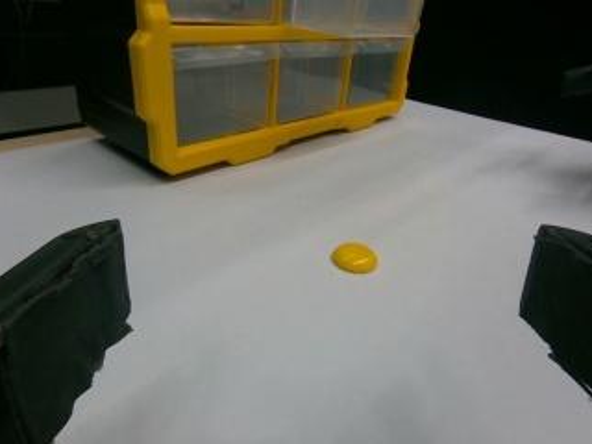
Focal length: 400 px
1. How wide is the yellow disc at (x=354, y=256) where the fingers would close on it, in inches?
roughly 1.1 in
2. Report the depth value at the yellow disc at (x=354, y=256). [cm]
It's 25.6 cm away.
